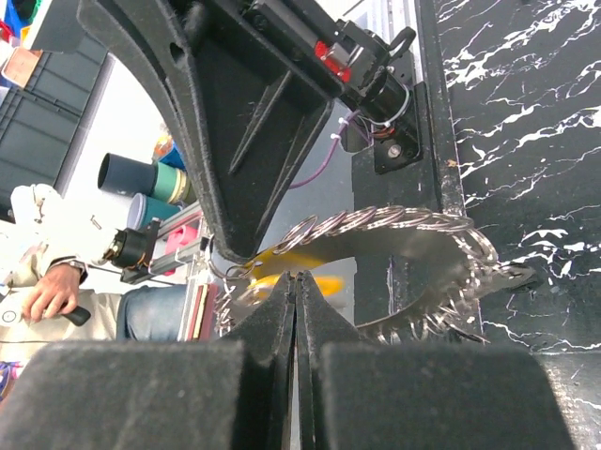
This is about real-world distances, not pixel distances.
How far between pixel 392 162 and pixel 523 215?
187 millimetres

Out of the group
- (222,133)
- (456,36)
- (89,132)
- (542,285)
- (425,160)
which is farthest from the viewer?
(89,132)

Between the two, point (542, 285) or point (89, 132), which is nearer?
point (542, 285)

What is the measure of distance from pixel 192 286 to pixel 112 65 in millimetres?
2010

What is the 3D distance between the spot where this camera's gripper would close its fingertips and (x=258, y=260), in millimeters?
19

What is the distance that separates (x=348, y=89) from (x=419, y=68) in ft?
0.512

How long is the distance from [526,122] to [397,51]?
175 mm

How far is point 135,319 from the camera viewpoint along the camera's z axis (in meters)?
0.920

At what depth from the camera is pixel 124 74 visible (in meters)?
2.265

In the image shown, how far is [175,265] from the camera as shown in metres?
0.875

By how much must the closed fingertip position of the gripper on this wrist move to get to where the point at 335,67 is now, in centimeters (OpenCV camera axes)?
(1.6, -8.8, 0.5)

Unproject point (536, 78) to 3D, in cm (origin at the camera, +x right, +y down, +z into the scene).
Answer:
(25.3, -16.1, 39.0)

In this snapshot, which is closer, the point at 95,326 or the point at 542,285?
the point at 542,285

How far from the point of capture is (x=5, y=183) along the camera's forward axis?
1.857 meters

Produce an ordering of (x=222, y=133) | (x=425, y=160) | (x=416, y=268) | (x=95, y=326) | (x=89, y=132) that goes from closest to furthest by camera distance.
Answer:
1. (x=222, y=133)
2. (x=416, y=268)
3. (x=425, y=160)
4. (x=95, y=326)
5. (x=89, y=132)

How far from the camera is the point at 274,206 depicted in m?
0.154

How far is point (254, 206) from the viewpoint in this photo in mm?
150

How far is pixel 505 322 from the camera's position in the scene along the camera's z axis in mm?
333

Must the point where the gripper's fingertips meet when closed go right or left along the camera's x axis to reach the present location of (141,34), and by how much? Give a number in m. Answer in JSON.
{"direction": "left", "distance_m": 0.060}

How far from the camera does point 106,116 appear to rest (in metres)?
2.215

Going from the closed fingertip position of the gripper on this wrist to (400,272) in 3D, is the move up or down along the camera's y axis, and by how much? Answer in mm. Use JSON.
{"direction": "down", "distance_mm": 32}

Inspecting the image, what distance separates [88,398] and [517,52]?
0.517 meters

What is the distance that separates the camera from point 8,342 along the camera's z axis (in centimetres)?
87.8

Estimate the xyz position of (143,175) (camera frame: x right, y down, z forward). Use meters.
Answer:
(-0.936, -0.315, 2.175)

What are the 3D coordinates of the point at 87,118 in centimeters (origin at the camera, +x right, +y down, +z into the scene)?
(-124.2, -64.3, 212.5)

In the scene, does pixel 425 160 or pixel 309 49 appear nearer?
pixel 309 49

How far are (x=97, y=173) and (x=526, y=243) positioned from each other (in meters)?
2.338
